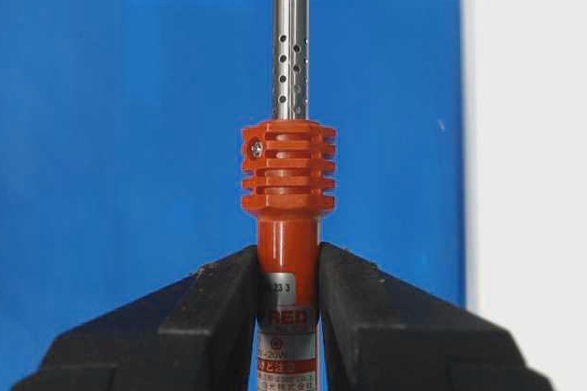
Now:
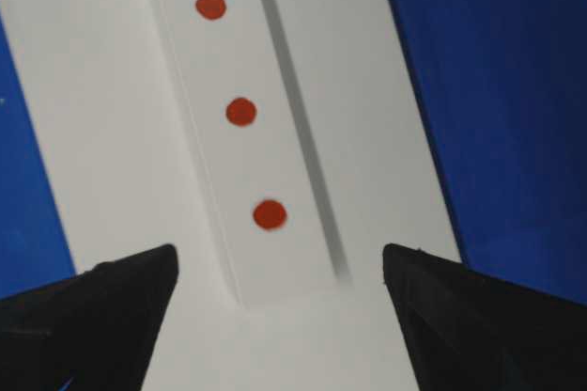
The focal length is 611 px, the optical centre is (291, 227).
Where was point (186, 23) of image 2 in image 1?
out of view
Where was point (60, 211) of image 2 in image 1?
[467, 229]
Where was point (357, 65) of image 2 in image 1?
out of view
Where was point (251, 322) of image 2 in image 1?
out of view
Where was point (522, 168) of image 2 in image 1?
out of view
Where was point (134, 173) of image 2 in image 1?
[541, 210]
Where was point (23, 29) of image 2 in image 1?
[481, 44]
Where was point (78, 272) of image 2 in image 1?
[468, 291]
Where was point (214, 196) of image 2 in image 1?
out of view
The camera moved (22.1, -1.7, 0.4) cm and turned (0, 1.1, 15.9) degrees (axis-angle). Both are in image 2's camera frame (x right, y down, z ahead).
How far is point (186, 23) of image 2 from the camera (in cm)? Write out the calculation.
Match in image 1: out of view, so can't triangulate
Depth ≈ 35.5 cm
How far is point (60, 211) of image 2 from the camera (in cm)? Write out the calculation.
Match in image 1: (467, 229)
Lens distortion: small
Without the rotation = (467, 229) rotated by (0, -1.1, -15.9) degrees = (448, 183)
Parallax in x = 448 - 60 = 388 px
Pixels from centre = 448 - 291 = 157 px
Depth = (focal length × move right - pixels from centre × move ahead) / parallax = (611 × 22.1 - 157 × 0.4) / 388 = (13503.1 - 62.8) / 388 = 13440.3 / 388 = 34.6 cm
